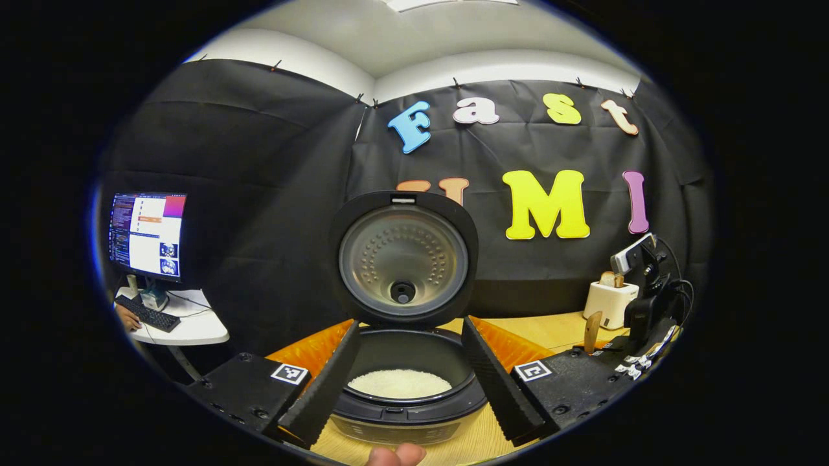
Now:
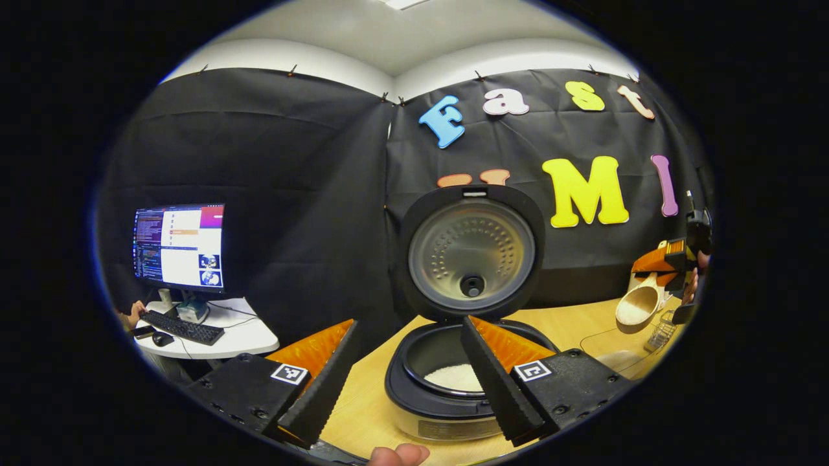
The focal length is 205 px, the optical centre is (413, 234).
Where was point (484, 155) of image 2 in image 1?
[446, 162]
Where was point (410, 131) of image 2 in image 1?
[379, 134]
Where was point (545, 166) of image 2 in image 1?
[506, 177]
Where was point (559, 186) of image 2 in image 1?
[517, 197]
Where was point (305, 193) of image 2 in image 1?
[266, 190]
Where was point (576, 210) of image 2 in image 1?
[533, 223]
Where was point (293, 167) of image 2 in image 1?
[258, 162]
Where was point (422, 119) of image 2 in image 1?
[391, 123]
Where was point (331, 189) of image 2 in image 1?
[291, 187]
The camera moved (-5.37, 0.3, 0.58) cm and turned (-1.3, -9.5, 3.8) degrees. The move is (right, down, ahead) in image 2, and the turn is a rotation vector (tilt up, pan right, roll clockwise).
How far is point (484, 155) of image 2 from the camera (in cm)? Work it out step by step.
Same point in image 1: (446, 162)
Lens distortion: too large to triangulate
Depth by eye ~ 80.3 cm
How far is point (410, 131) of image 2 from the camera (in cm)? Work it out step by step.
Same point in image 1: (379, 134)
Lens distortion: too large to triangulate
Depth by eye ~ 104.5 cm
